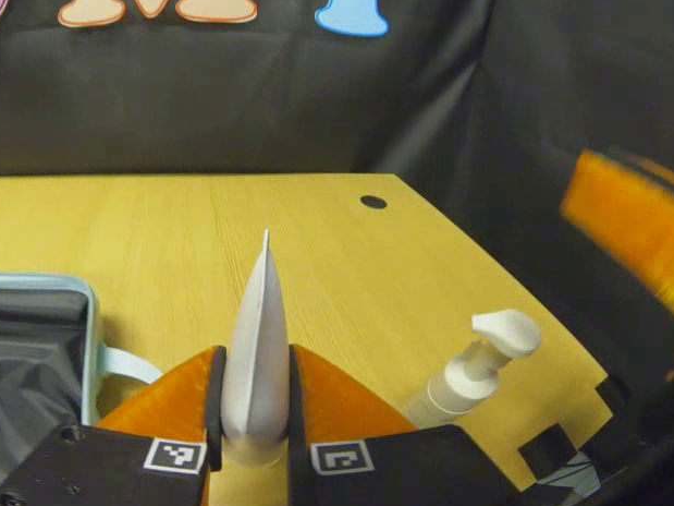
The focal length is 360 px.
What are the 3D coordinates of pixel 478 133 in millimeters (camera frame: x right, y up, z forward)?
(399, 341, 842)

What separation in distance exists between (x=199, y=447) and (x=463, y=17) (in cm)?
95.0

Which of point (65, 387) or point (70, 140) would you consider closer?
point (65, 387)

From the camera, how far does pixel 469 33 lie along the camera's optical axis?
656 mm

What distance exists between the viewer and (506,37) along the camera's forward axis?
65.9 centimetres

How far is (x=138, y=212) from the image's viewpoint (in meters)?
0.491

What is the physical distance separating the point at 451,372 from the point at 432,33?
779mm

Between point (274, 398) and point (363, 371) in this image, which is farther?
point (363, 371)

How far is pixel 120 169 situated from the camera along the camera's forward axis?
1.876 feet

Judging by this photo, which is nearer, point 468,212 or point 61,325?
point 61,325

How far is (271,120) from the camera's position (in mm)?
636

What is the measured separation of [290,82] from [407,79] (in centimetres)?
28.0

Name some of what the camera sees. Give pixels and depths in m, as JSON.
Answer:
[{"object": "desk", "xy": [174, 242], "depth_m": 0.456}, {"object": "white tube", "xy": [256, 352], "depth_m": 0.107}]

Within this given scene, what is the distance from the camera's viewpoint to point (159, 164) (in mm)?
601

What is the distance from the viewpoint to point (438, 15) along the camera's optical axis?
1.982 feet

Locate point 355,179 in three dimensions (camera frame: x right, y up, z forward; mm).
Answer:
(45, 185, 770)

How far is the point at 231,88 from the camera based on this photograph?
0.555 m

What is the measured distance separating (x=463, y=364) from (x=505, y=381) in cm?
22.4
